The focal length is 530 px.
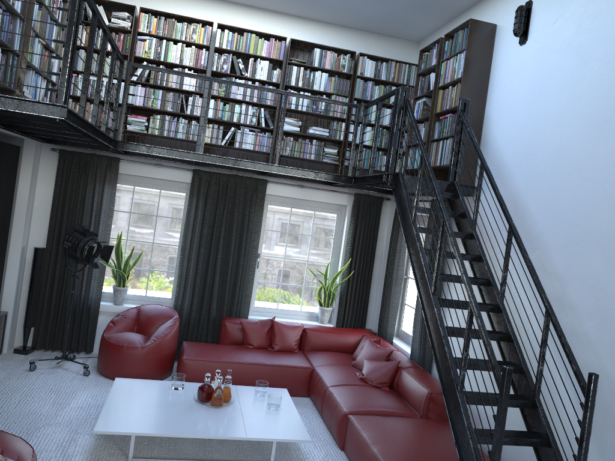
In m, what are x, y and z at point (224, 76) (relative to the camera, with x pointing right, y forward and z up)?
(-1.02, 6.57, 1.64)

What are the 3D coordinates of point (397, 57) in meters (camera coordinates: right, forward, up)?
(1.22, 7.17, 2.04)

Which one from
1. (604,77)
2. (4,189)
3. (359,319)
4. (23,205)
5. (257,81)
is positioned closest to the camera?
(604,77)

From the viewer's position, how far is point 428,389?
488 centimetres

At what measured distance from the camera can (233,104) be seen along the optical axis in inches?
255

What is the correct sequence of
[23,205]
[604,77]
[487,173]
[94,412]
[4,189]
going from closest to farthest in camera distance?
[604,77]
[487,173]
[94,412]
[4,189]
[23,205]

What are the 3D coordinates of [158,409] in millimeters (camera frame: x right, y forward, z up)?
(-1252, 4466, -1683)

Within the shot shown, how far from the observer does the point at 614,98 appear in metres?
3.61

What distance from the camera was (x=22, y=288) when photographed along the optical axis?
6272 mm

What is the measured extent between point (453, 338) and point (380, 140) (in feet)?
8.99

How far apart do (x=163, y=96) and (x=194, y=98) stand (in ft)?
1.19

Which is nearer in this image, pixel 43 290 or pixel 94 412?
pixel 94 412

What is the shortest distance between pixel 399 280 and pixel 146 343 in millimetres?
3051

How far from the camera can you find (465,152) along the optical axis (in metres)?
5.22

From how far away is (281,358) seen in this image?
237 inches

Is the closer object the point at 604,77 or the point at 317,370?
the point at 604,77

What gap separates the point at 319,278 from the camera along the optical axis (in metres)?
7.17

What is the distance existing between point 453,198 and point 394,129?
0.85 meters

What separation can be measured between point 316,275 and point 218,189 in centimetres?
177

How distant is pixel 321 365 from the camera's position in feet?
19.6

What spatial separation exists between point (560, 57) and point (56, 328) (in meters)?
5.94

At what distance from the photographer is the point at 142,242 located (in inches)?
263

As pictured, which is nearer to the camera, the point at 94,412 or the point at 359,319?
the point at 94,412
